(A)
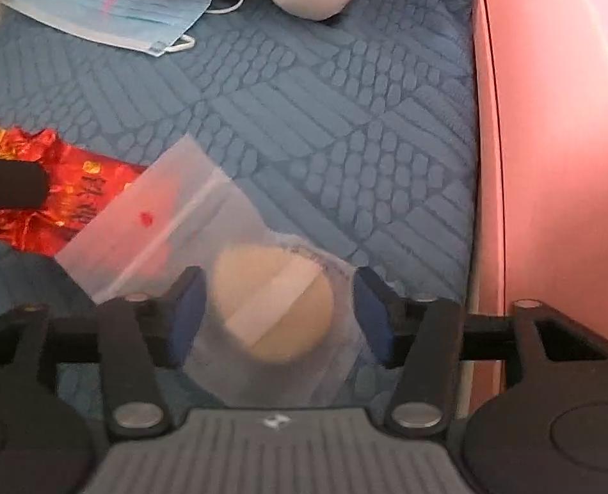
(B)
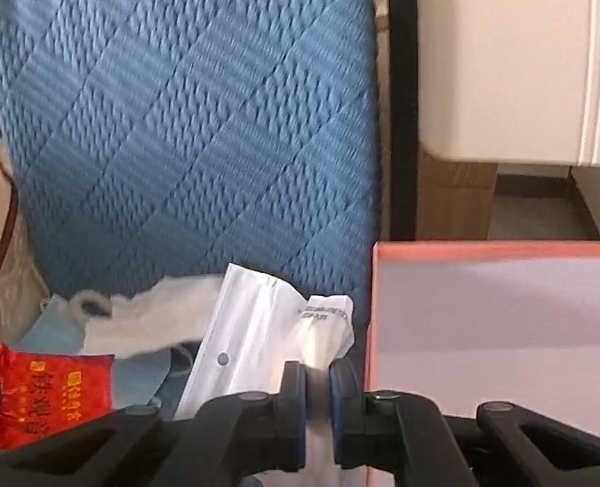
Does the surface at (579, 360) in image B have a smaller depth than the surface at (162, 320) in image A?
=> no
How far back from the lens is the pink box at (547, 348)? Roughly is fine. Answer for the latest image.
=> roughly 17 inches
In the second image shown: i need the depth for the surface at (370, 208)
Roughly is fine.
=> roughly 16 inches
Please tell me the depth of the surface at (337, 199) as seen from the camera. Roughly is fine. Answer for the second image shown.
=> roughly 16 inches
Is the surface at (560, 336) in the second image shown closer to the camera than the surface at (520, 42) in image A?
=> no
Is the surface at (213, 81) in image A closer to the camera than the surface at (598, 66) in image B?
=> yes
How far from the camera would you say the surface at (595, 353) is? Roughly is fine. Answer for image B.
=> roughly 16 inches
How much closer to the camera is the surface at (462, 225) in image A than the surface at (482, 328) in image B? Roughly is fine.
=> 8 inches
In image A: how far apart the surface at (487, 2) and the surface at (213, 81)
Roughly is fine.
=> roughly 7 inches
